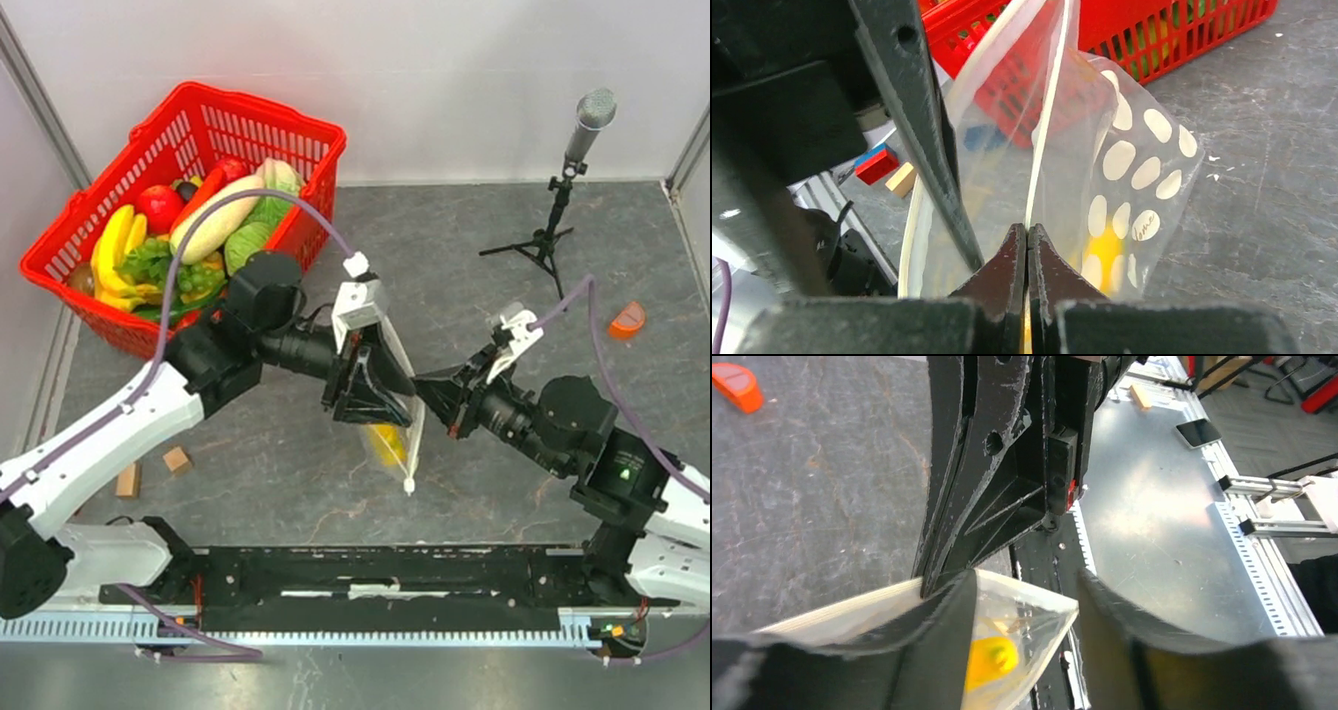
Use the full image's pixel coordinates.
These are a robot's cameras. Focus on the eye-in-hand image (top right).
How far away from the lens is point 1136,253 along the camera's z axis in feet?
1.242

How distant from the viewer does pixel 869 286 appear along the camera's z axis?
0.496 metres

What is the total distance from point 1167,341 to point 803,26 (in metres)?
0.139

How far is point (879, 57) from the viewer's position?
116 millimetres

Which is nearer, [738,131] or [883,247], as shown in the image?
[738,131]

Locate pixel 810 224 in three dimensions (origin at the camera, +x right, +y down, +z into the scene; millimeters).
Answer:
(-240, 53, 427)

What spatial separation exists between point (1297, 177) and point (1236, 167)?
0.182 feet

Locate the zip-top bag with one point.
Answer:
(1140, 165)

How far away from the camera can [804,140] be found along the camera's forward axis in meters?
0.150

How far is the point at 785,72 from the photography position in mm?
129

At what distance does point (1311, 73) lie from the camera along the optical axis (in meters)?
0.428

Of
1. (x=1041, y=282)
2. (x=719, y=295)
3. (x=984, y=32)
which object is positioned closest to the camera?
(x=1041, y=282)

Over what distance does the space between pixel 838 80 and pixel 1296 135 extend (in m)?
0.436

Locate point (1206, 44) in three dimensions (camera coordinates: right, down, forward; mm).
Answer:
(234, -171, 488)

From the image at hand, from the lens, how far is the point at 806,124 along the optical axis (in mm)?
145

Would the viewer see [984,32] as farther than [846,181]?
No

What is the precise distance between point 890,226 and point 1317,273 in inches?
20.43

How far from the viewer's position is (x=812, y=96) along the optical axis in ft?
0.456
